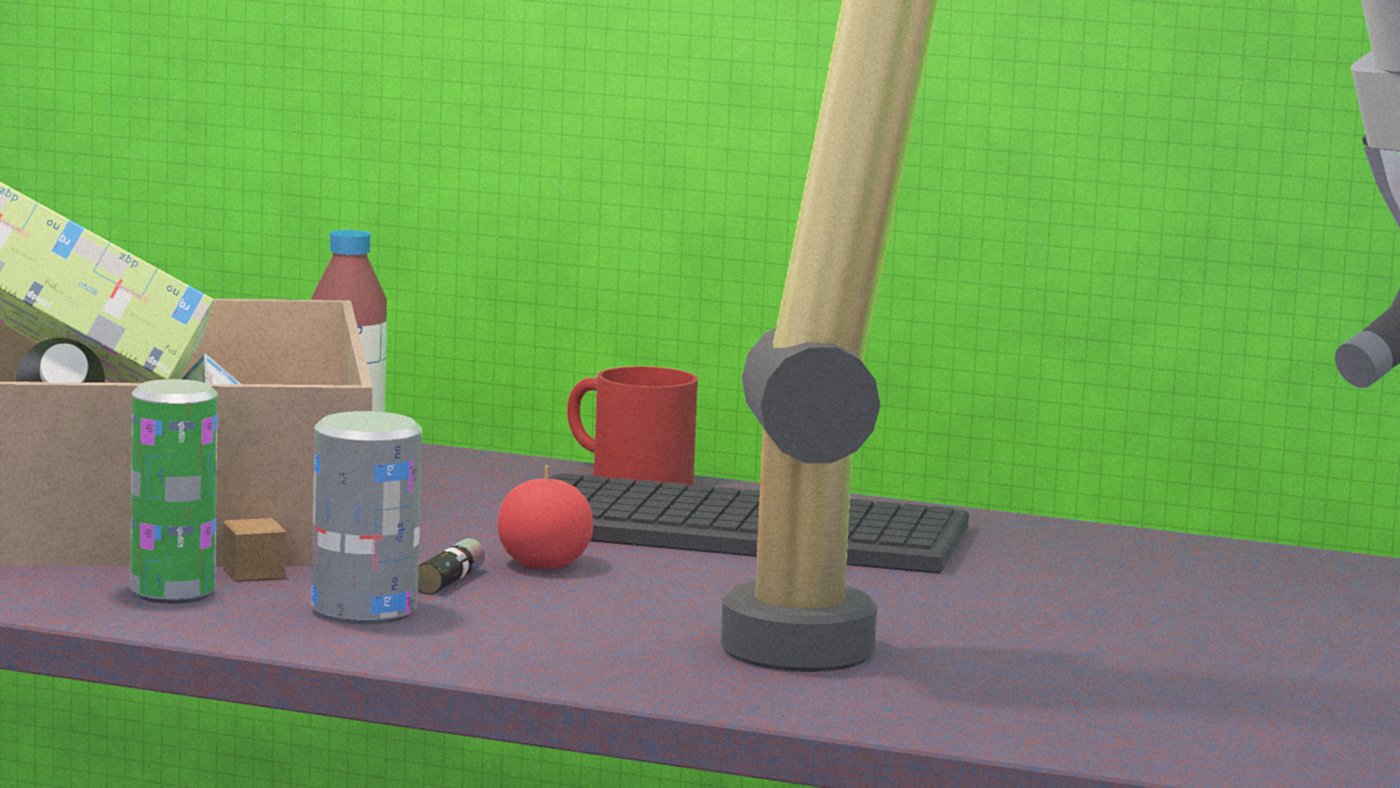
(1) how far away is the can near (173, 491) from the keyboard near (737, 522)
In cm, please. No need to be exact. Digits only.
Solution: 41
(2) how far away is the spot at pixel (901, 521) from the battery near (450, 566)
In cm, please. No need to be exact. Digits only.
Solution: 34
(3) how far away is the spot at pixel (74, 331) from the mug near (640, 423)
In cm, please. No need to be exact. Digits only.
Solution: 43
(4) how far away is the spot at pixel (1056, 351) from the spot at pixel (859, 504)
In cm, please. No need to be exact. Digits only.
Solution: 32
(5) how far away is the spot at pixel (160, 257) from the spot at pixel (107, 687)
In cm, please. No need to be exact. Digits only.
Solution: 38
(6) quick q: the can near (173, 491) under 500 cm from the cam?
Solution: Yes.
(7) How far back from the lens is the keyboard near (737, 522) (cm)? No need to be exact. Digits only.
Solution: 245
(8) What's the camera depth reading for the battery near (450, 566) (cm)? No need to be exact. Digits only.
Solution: 231
